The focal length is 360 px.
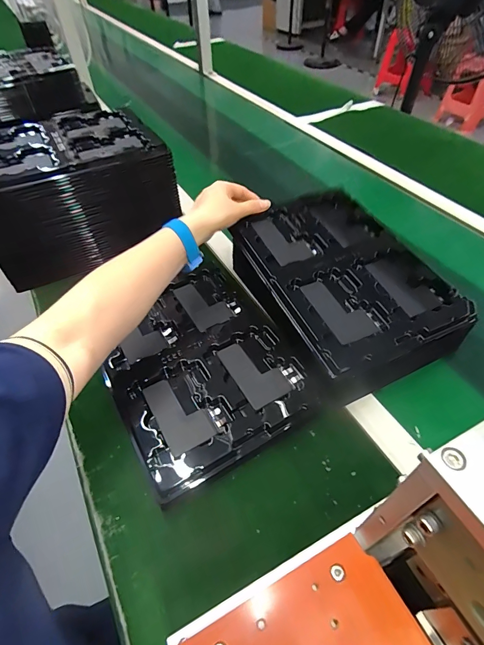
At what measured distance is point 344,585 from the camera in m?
0.23

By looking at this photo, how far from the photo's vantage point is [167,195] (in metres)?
0.61

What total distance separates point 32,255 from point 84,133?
0.23 meters

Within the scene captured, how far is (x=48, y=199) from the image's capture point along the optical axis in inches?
20.20

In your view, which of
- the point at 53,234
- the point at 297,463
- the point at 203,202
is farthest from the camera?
the point at 53,234

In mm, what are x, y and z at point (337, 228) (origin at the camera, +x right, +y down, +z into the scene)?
(142, -139, 531)

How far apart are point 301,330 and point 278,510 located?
19.0 centimetres

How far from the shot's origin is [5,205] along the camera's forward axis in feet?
1.60

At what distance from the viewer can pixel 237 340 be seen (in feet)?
1.55

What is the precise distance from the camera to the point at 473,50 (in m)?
0.98

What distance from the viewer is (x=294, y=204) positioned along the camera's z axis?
0.57 metres

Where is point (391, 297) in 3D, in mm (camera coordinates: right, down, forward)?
(183, -31, 441)

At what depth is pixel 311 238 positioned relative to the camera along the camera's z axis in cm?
50.8

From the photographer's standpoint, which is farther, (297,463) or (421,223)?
(421,223)

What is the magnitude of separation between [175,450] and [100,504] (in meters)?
0.10

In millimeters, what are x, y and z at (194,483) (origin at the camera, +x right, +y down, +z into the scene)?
(-48, 160, 359)

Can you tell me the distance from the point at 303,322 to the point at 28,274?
1.508 feet

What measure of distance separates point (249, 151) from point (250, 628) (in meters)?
0.97

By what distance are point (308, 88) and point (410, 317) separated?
1153 mm

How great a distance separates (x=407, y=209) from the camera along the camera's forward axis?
0.75 metres

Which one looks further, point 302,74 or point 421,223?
point 302,74

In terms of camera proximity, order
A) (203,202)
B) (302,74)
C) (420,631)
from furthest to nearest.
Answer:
1. (302,74)
2. (203,202)
3. (420,631)

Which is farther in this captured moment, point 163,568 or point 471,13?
point 471,13
